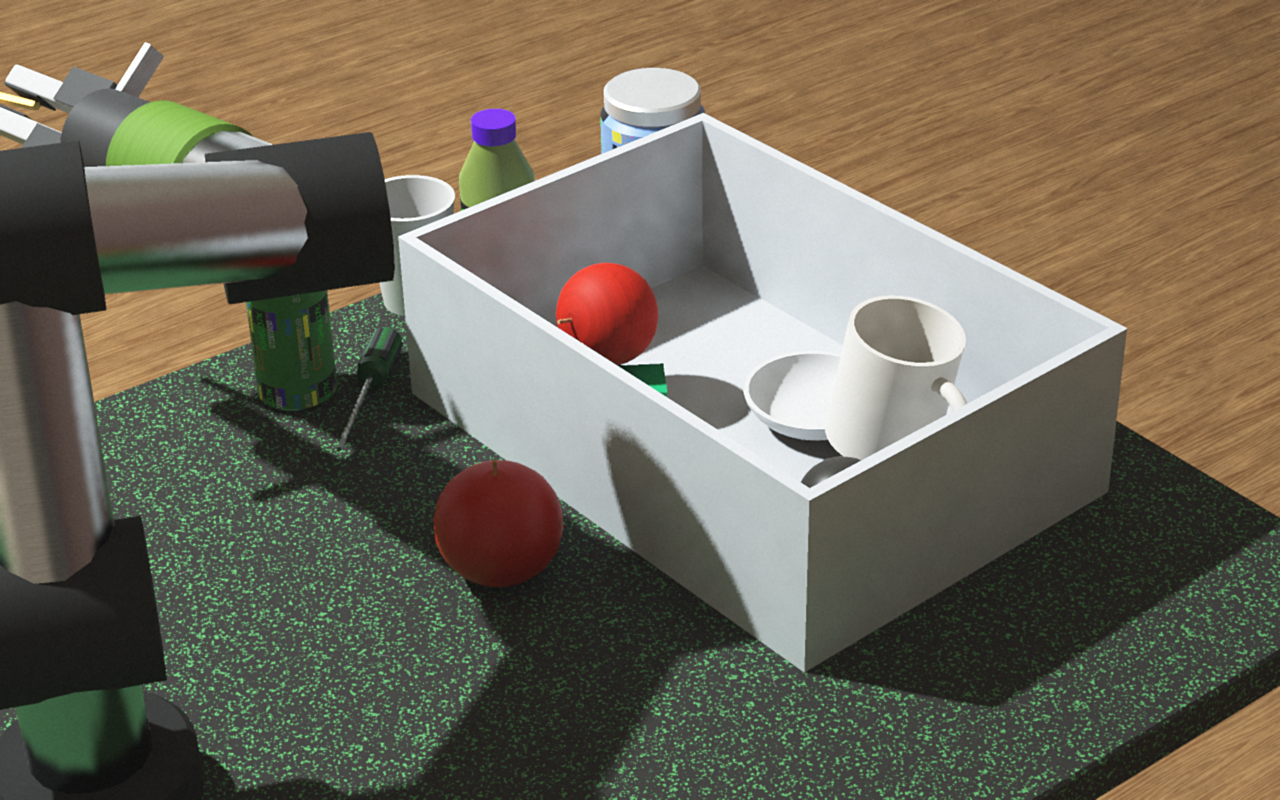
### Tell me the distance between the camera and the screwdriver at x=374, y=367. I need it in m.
The screwdriver at x=374, y=367 sits about 1.54 m away.

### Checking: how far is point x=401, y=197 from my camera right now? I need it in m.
Its depth is about 1.63 m.

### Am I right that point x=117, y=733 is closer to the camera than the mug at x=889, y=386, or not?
yes

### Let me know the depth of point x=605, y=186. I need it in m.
I'd estimate 1.57 m.

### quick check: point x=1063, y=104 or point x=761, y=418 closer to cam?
Closer: point x=761, y=418

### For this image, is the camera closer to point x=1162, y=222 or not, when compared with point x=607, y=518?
no

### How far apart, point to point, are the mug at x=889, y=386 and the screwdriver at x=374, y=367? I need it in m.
About 0.36 m, straight-line.

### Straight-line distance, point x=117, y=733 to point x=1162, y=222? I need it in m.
I'd say 2.51 m.

